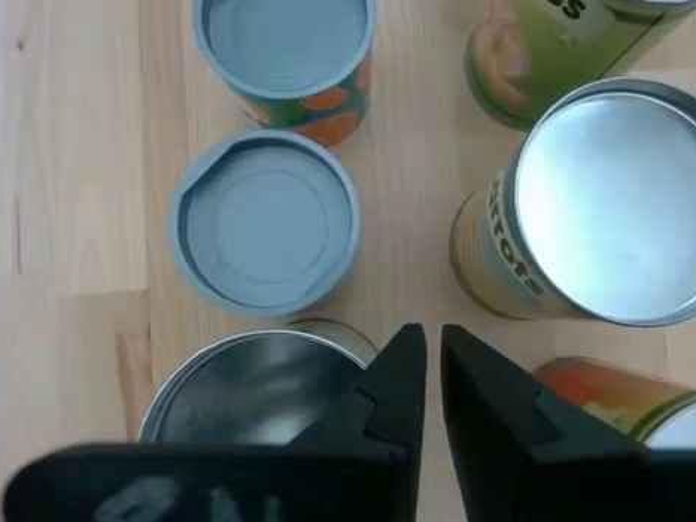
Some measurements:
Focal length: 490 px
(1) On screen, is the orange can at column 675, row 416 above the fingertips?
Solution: no
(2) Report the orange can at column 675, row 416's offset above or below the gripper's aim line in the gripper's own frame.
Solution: down: 0.029 meters
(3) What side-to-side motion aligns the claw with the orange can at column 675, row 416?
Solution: right: 0.068 meters
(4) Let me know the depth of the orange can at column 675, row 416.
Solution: 0.132 meters
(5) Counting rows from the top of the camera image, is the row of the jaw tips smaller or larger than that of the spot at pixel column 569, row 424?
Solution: smaller
